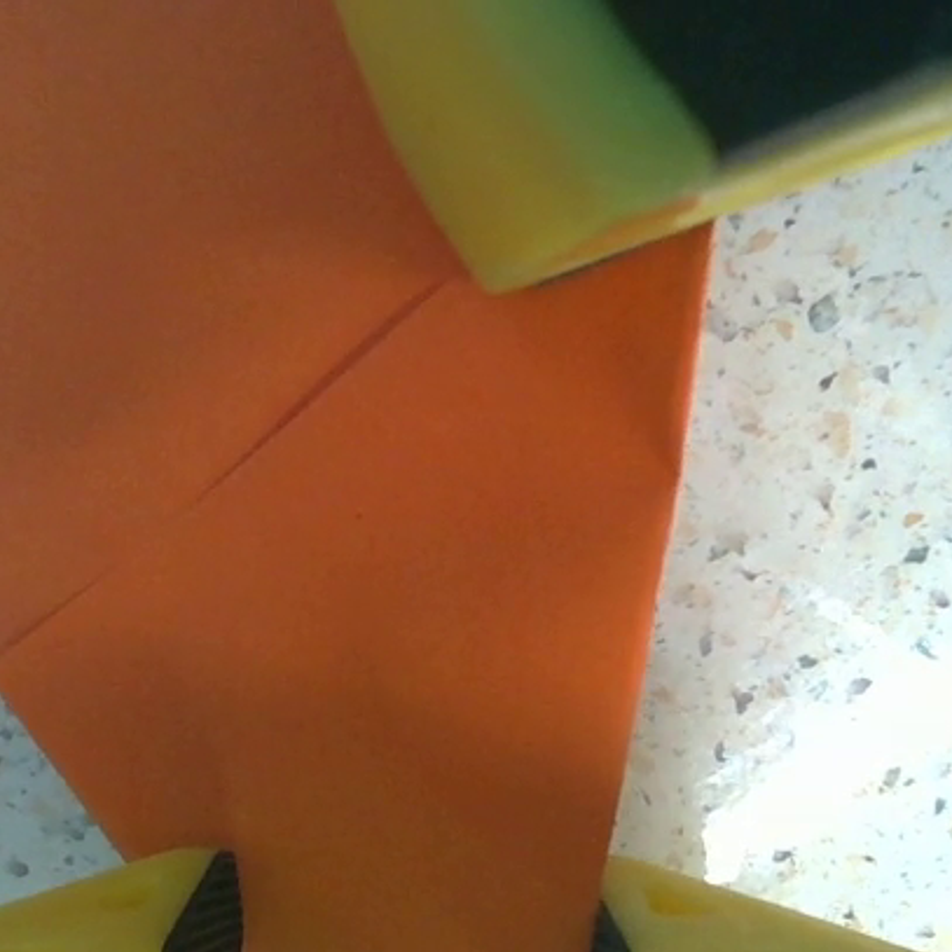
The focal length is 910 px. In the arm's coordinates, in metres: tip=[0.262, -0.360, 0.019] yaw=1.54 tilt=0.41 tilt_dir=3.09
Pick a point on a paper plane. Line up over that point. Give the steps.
Paper plane: pixel (337, 609)
Going straight down, the gripper lands at: (395, 877)
Error right in the picture: about -0.006 m
Error up in the picture: about 0.029 m
Picture right, in the arm's axes = (cos(yaw), sin(yaw)) = (cos(1.54), sin(1.54)) = (0.031, 1.000)
Picture up, in the arm's axes = (-sin(yaw), cos(yaw)) = (-1.000, 0.031)
Move = error right * picture right + error up * picture up = -0.006 * (0.031, 1.000) + 0.029 * (-1.000, 0.031) = (-0.029, -0.005) m
Goal = tip + move = (0.262, -0.360) + (-0.029, -0.005) = (0.233, -0.365) m
Length of the move = sqrt((-0.029)^2 + (-0.005)^2) = 0.029 m
Lined up already (within 0.02 m)? 0.029 >= 0.02, so no
